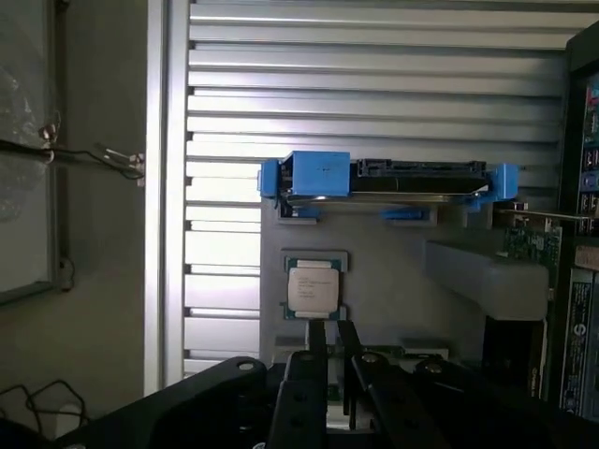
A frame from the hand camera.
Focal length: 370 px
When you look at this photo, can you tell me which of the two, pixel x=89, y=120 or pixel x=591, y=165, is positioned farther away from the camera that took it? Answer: Pixel x=89, y=120.
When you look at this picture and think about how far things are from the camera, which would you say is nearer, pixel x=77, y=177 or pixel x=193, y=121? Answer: Pixel x=193, y=121.
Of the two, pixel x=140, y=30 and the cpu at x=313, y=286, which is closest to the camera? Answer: The cpu at x=313, y=286.
